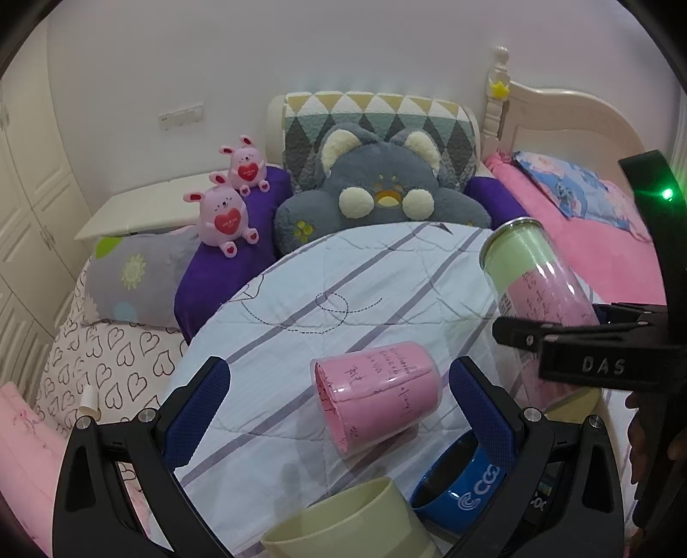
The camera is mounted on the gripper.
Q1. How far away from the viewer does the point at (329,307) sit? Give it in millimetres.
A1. 239 millimetres or so.

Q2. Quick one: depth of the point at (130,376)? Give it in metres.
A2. It's 0.580 metres away.

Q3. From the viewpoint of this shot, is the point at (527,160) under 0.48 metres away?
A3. nope

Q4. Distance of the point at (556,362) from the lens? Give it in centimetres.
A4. It's roughly 8.4 centimetres from the lens.

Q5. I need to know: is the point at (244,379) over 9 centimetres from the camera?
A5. yep

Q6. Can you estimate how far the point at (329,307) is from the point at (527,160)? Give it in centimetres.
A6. I get 109.4 centimetres.

